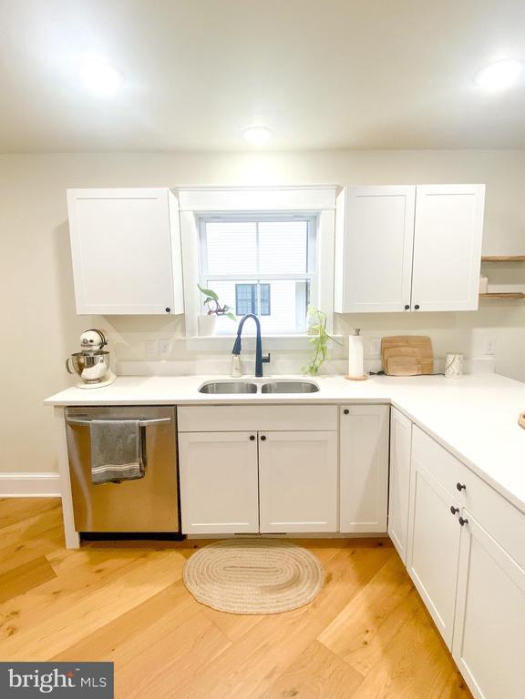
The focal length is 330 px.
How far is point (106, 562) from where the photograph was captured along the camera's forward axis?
182 cm

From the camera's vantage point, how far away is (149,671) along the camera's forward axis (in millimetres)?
1267

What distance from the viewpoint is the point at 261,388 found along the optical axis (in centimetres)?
219

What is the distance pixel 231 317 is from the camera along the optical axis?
2.24 metres

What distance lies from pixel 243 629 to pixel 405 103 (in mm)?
2570

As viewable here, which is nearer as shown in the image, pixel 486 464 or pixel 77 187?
pixel 486 464

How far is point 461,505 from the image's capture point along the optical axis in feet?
3.71

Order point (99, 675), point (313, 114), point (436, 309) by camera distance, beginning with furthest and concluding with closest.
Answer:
point (436, 309)
point (313, 114)
point (99, 675)

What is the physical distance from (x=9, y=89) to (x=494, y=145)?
8.89 feet

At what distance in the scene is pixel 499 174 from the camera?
7.21ft

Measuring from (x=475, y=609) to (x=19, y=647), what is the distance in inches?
68.2

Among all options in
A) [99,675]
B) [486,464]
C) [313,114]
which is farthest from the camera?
[313,114]

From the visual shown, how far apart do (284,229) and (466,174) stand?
1.24 meters

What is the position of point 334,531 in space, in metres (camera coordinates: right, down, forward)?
(0.41, 1.04, 1.89)

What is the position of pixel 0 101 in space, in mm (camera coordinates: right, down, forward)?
(-1272, -1206, 1615)

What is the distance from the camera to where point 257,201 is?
2.20 meters

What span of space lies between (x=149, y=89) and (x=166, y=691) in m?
2.46

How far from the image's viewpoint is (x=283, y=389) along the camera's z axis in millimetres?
2252

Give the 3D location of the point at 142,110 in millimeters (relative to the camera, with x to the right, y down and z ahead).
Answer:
(-613, -1224, 1701)

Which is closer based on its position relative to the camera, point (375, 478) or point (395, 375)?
point (375, 478)

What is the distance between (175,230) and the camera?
2.10 m

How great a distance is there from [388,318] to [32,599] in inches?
99.8
